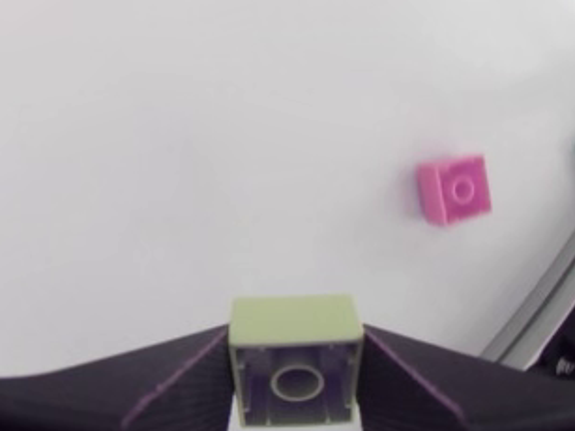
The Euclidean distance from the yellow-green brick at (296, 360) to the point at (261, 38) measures 15.7 cm.
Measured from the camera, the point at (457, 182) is 20.4 cm away.
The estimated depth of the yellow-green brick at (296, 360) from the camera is 9.2 cm.
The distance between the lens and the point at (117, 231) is 19.1 cm.
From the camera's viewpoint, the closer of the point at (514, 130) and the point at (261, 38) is the point at (261, 38).
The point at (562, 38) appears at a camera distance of 22.7 cm.
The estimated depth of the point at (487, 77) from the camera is 21.9 cm.
